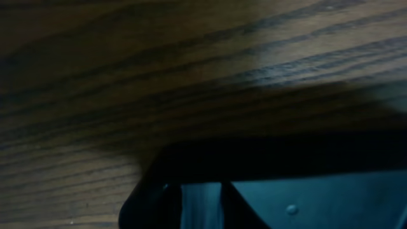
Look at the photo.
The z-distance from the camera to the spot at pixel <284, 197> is thirteen centimetres.
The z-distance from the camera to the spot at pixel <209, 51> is ten centimetres.
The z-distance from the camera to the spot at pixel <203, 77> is ten centimetres.
